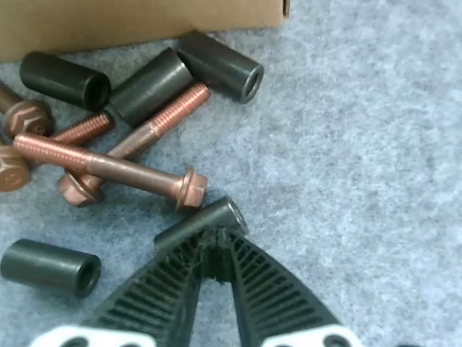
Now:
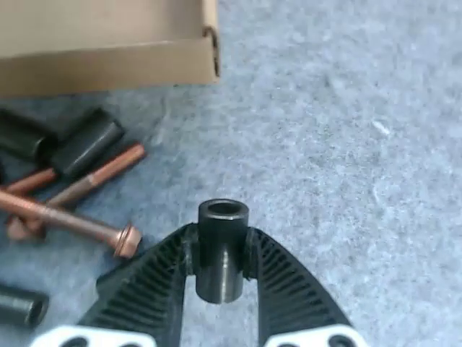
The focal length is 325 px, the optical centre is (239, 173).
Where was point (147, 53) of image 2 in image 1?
out of view
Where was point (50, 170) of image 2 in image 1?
[104, 115]
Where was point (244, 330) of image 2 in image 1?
[342, 307]
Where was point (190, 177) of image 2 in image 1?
[261, 117]
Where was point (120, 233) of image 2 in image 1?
[182, 179]
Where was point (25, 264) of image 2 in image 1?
[76, 225]
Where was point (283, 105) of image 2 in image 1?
[373, 23]
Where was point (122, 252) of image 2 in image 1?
[186, 201]
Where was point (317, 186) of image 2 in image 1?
[427, 119]
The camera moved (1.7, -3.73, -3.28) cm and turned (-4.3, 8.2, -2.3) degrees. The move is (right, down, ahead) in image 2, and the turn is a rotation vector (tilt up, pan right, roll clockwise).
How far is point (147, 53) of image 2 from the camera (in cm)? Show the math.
In image 1: out of view, so can't triangulate
Depth ≈ 14.2 cm
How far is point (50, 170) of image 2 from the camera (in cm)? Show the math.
In image 1: (104, 115)
Lens distortion: small
Corrected for the turn = (104, 115) rotated by (4.3, -8.2, 2.3) degrees = (46, 77)
Parallax in y = 77 − 170 = -93 px
Pixels from centre = 77 − 173 = -96 px
Depth = (focal length × move down − pixels from centre × move ahead) ÷ parallax = (325 × (-3.73) − (-96) × (-3.28)) ÷ (-93) = (-1212.25 − 314.88) ÷ (-93) = -1527.13 ÷ (-93) = 16.4 cm
